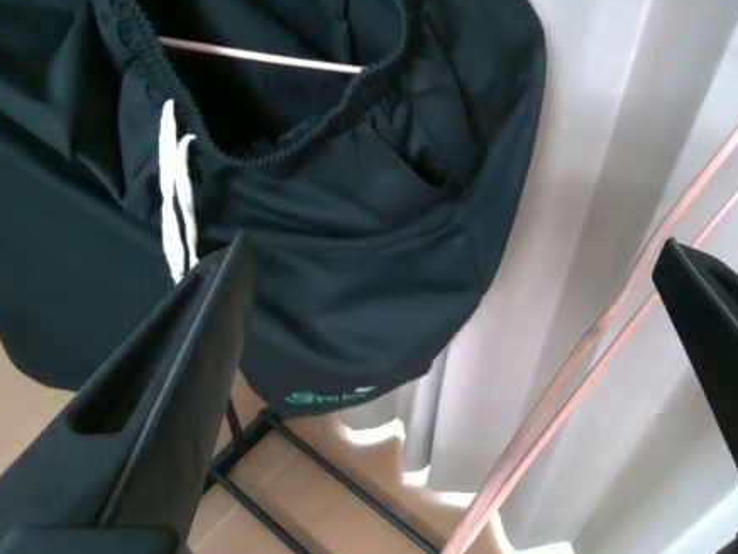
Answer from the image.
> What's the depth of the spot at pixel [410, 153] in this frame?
Depth: 16.9 inches.
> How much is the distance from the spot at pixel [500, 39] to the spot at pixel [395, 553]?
I get 39.6 inches.
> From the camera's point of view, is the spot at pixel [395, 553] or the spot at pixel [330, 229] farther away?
My answer is the spot at pixel [395, 553].
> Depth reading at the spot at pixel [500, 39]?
Depth: 15.1 inches.
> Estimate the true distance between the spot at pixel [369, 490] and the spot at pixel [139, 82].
39.5 inches or so.
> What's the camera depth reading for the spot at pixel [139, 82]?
The depth is 14.8 inches.
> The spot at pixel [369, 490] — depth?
46.3 inches from the camera.
